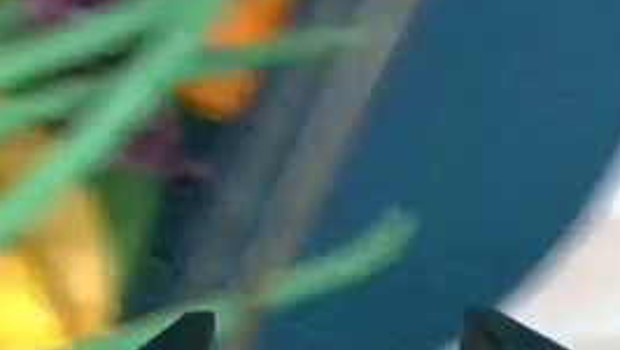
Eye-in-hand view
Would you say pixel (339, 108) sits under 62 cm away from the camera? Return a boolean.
true
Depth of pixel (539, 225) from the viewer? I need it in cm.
25.9 cm
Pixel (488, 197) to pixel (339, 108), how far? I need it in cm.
5.8 cm
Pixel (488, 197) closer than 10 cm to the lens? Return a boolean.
false
